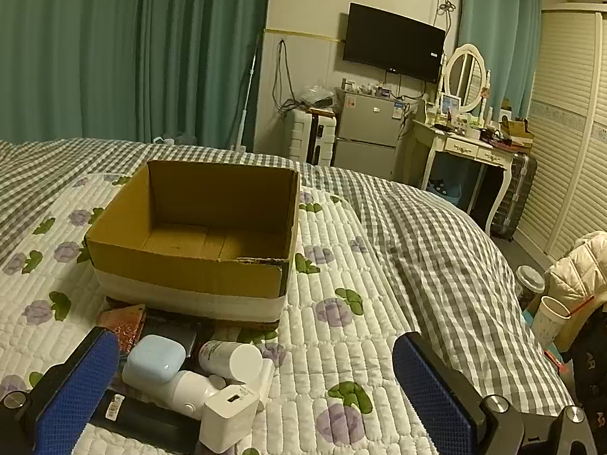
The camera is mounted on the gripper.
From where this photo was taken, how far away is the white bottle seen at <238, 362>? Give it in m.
0.29 m

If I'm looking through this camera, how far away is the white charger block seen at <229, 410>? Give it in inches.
9 in

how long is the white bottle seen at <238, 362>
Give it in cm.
6 cm

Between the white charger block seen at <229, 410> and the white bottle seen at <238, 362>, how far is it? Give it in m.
0.06 m

